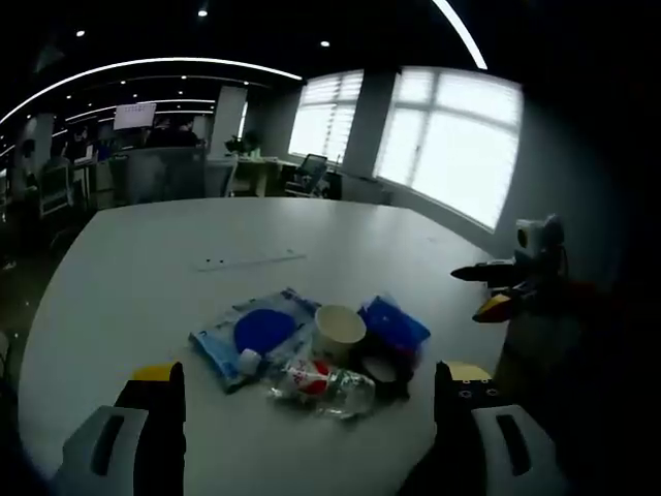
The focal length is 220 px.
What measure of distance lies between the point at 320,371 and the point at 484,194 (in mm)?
2248

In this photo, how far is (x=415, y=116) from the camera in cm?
202.6

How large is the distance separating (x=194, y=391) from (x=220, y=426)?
0.061m

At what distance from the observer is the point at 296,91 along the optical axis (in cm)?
373.6

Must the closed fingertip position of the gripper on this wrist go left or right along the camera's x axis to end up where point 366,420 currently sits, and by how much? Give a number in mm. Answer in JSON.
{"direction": "right", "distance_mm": 62}

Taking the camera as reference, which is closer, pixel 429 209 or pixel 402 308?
pixel 402 308

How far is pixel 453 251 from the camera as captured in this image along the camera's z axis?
83.6 cm

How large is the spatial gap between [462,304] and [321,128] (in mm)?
3869

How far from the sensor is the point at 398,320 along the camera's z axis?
0.363 metres

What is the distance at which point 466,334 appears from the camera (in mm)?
397

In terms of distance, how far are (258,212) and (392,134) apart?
244.7cm

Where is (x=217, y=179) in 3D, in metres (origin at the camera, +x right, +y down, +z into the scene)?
(-0.567, -0.453, 1.040)

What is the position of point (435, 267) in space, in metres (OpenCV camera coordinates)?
(0.380, 0.016, 0.658)

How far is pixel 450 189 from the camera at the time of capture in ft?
6.296

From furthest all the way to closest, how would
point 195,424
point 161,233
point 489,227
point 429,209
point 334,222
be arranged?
1. point 429,209
2. point 489,227
3. point 334,222
4. point 161,233
5. point 195,424

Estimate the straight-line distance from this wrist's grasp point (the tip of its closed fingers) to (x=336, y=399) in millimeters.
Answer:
166

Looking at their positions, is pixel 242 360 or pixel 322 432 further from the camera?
pixel 242 360

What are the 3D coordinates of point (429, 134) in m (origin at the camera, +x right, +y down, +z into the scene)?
(1.235, -1.456, 1.968)

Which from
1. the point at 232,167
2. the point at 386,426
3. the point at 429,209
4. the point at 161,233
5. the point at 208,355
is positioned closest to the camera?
the point at 386,426

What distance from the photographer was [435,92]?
1702 mm

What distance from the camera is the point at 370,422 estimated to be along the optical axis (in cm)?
22.9

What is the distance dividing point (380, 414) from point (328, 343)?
0.426 ft

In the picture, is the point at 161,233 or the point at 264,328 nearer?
the point at 264,328

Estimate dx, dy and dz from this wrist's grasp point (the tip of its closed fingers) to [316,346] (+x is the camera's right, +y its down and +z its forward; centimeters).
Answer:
(-0.4, 6.3, 15.5)

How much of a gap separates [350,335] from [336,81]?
13.705 ft

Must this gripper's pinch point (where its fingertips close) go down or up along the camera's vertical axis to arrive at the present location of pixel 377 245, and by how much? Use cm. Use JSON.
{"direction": "up", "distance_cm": 10.6}

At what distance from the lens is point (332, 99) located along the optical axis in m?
3.059
